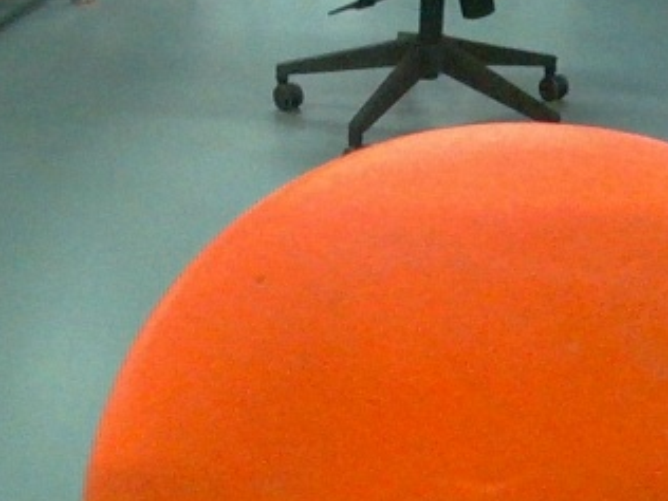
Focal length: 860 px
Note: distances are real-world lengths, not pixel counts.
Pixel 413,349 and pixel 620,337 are 2 centimeters apart.
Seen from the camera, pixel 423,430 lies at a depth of 7 centimeters.
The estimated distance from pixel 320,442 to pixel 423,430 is 1 centimeter.
